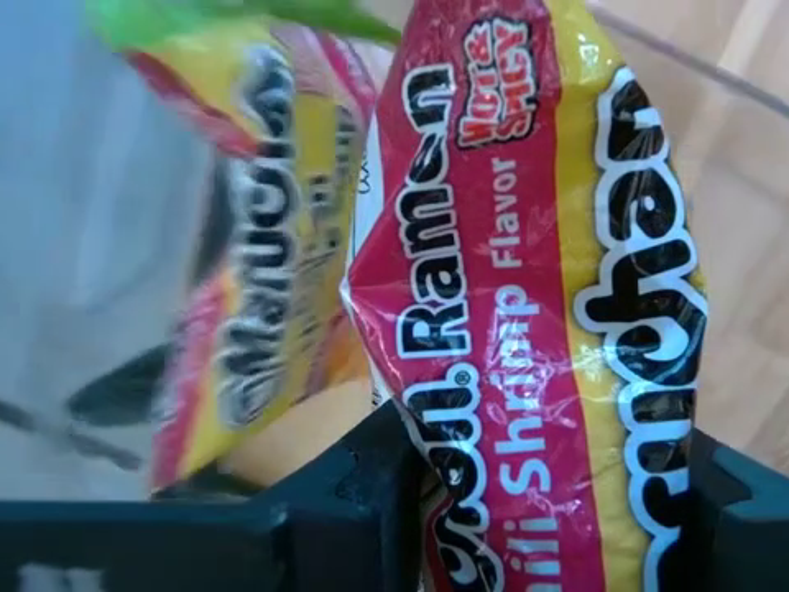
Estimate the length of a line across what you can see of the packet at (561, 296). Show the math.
Physical size ≈ 4.7 cm
Edges: (344, 296), (704, 296)
Size in pixels = 704 - 344 = 360 px
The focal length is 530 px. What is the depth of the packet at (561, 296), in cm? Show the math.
Depth = focal length · physical size / size in pixels = 530 · 4.7 / 360 = 6.9 cm
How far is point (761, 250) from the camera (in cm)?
20.3
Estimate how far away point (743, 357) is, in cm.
21.3
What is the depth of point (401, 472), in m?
0.068
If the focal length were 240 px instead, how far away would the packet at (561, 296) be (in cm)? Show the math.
Depth = focal length · physical size / size in pixels = 240 · 4.7 / 360 = 3.1 cm
